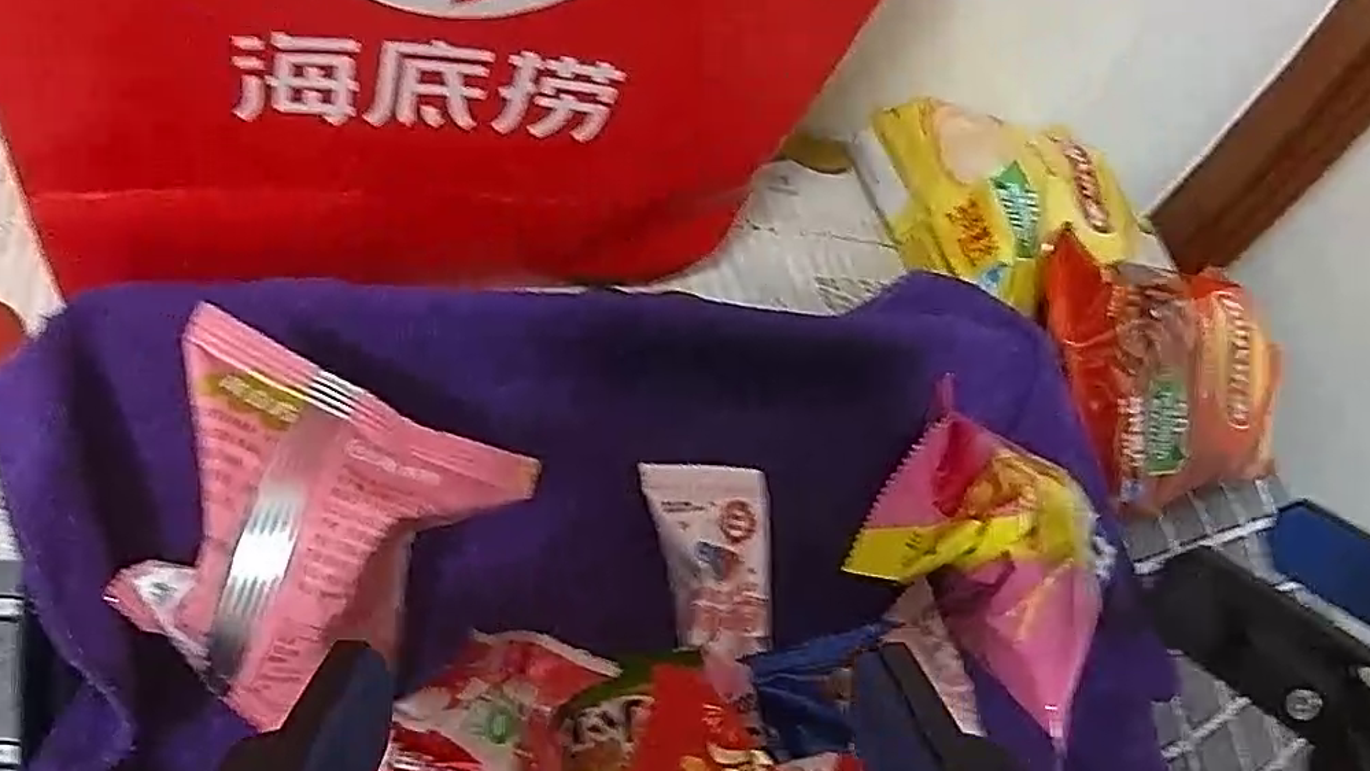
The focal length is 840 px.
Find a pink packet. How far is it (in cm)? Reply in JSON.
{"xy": [706, 511], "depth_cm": 24.4}
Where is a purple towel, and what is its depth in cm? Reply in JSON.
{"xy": [601, 386], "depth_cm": 25.0}
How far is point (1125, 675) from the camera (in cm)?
24.5
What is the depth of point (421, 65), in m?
0.184
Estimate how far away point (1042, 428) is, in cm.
28.3
